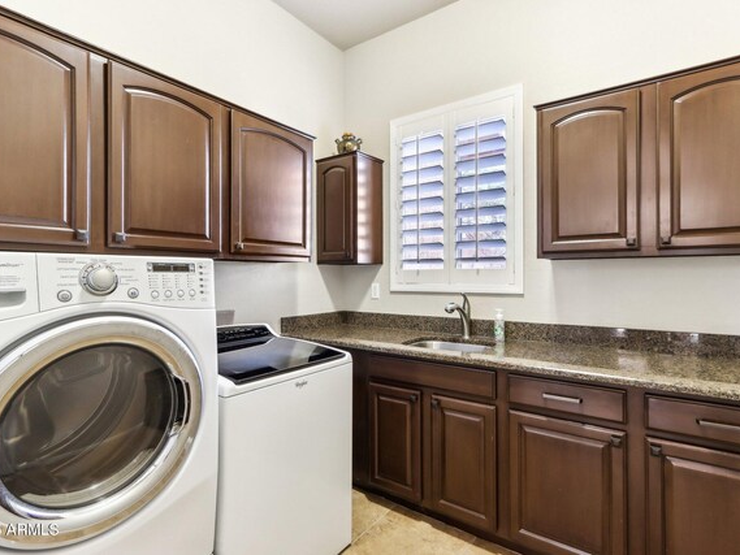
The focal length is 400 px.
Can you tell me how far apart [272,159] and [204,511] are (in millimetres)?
1614

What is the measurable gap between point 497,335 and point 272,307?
1433 mm

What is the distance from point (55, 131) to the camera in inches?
54.2

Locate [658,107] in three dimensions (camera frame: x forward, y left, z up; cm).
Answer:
(171, -125, 73)

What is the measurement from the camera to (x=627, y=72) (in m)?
2.07

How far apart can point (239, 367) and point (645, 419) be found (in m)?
1.58

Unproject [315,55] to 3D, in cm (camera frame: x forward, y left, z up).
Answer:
(302, 40, 165)

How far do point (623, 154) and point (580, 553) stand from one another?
173 cm

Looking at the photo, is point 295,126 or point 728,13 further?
point 295,126

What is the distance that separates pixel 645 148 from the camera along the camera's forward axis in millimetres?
1745

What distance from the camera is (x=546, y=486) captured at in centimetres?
172

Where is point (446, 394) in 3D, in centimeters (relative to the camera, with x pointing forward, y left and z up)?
(201, -38, -58)

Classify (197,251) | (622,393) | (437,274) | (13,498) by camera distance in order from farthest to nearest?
(437,274), (197,251), (622,393), (13,498)

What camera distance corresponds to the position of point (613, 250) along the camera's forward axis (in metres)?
1.84

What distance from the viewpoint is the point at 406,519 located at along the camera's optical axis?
84.2 inches

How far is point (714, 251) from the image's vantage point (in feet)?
5.36

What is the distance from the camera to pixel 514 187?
2.40 m

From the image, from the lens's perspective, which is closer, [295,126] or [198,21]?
[198,21]

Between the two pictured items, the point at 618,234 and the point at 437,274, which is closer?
the point at 618,234

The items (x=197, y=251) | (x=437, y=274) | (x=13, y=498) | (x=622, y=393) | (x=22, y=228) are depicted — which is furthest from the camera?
(x=437, y=274)

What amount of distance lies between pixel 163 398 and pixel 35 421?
0.32 meters

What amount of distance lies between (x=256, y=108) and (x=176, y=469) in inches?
84.1

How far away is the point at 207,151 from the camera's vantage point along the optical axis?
1862 mm
